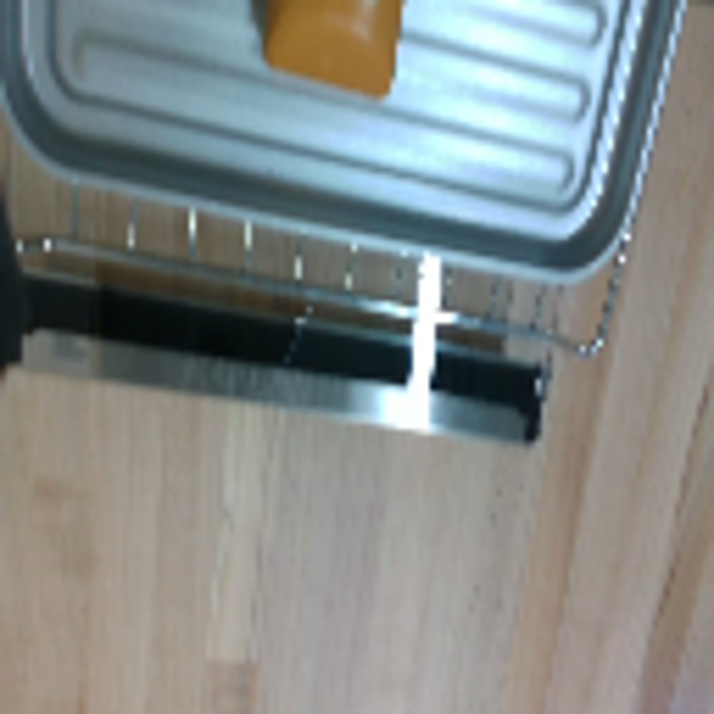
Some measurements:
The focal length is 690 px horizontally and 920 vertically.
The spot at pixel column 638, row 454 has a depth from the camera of 0.44 m.
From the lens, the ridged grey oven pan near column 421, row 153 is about 0.33 m away.
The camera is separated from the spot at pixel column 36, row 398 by 0.38 m.
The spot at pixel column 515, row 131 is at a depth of 0.34 m.
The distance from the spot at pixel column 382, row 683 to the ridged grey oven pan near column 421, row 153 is 0.27 m.
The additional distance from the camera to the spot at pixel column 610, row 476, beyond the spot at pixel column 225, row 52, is 0.14 m.
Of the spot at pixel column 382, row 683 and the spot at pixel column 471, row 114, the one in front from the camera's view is the spot at pixel column 471, row 114.
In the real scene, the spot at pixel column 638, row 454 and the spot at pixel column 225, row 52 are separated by 0.31 m, point to point.
